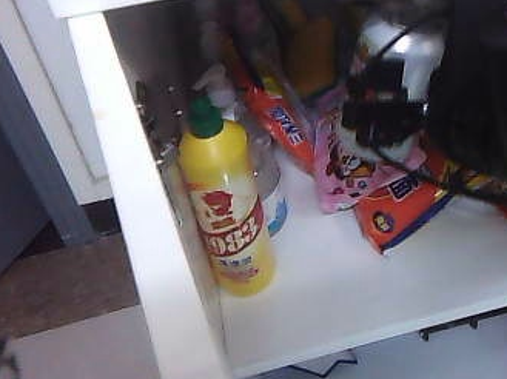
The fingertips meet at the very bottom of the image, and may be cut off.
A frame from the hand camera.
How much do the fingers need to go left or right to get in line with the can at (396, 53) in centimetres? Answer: Right 4.1 cm
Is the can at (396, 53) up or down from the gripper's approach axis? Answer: Down
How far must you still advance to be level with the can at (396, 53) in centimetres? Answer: 35.8 cm
